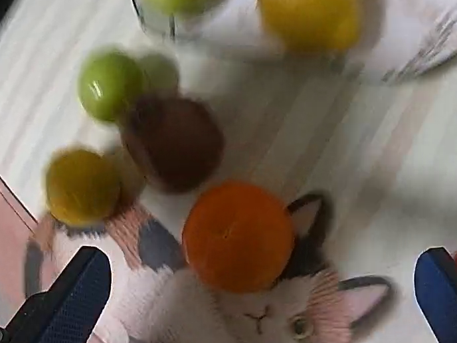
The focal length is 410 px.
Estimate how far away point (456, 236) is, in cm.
21.0
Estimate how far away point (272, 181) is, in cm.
25.4
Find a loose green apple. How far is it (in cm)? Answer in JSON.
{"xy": [109, 84], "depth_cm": 25.8}
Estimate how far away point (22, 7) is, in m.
0.398
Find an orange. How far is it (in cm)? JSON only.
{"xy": [239, 237], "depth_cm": 20.3}
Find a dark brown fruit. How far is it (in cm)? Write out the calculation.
Position in the image: (173, 143)
Edges: (138, 169), (207, 106)
Span in the image = sqrt((207 - 138)^2 + (169 - 106)^2) = 93 px
Real span ≈ 5.4 cm
Distance = focal length * real span / span in the image = 410 * 5.4 / 93 = 23.8 cm
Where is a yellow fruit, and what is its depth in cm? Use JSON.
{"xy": [311, 3], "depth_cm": 21.1}
